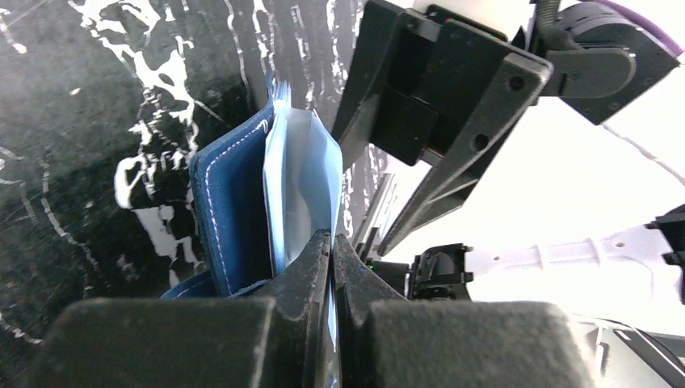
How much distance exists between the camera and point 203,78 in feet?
0.580

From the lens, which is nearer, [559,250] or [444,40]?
[444,40]

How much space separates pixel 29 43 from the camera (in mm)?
104

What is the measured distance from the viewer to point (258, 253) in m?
0.140

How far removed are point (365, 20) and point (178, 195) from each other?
0.450 ft

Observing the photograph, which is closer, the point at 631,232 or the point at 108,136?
the point at 108,136

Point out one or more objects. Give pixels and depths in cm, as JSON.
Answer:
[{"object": "card holder", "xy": [233, 202], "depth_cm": 12.0}]

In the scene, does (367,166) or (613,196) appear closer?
(367,166)

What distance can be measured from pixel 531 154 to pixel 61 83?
26.49 inches

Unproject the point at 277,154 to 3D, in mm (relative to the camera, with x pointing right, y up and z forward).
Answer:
(-21, 15, 122)

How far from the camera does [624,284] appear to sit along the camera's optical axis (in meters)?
0.352

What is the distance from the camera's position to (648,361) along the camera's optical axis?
68.0cm

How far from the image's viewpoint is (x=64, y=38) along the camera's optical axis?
11.3 cm

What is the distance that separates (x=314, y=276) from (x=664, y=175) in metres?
0.729

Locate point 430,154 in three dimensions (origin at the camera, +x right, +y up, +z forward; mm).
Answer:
(66, 30, 246)

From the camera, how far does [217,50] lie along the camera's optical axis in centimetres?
18.7

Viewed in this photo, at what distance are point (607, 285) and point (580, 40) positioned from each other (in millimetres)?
263

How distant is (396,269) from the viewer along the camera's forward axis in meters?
0.477
